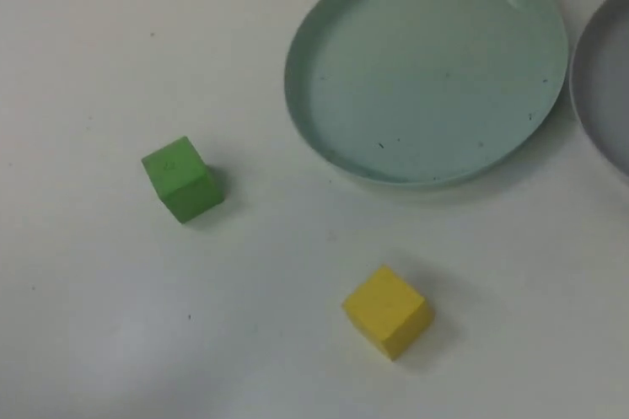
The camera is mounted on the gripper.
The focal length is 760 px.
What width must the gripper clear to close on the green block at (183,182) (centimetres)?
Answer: 3.5 cm
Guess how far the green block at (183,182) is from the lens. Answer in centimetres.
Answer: 48.7 cm
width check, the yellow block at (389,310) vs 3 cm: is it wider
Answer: Yes
